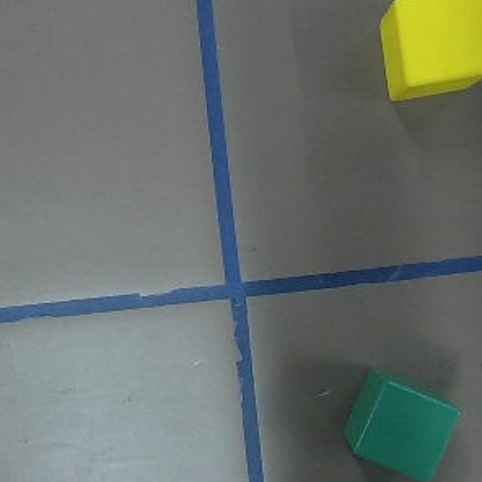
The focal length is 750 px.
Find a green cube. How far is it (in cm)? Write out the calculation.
Pixel: (401, 425)
Opposite edges: (355, 407), (445, 448)
Span in pixels = sqrt((445 - 355)^2 + (448 - 407)^2) = 99 px
Actual span ≈ 5.8 cm
Depth = focal length * actual span / span in pixels = 750 * 5.8 / 99 = 43.9 cm
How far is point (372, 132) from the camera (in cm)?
47.7
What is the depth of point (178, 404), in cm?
50.4
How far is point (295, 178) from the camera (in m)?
0.482
